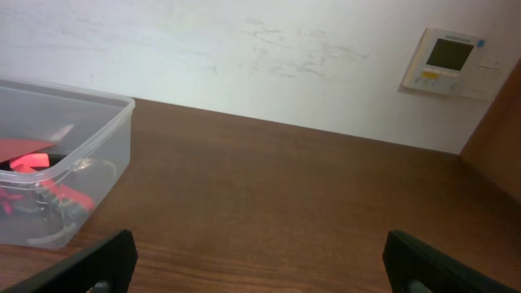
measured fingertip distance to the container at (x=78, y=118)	14.7 inches
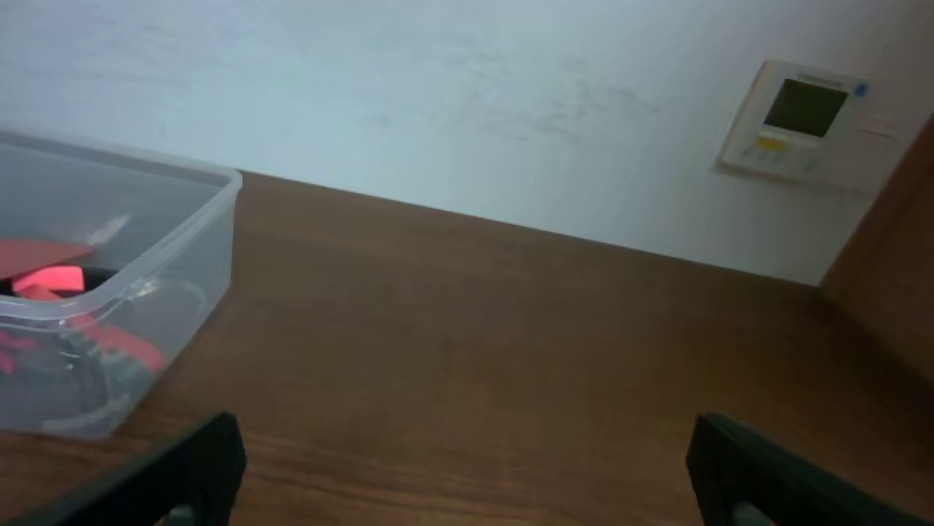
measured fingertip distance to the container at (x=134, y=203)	14.7 inches
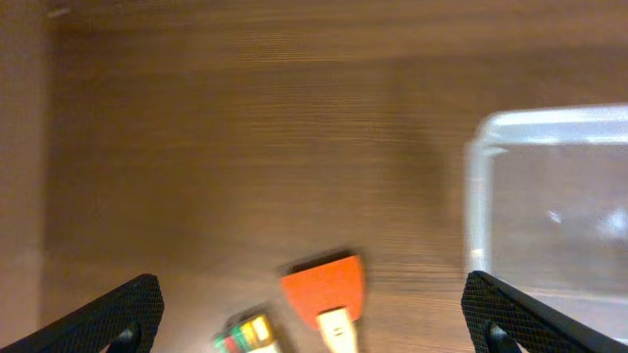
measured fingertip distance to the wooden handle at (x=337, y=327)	12.1 inches
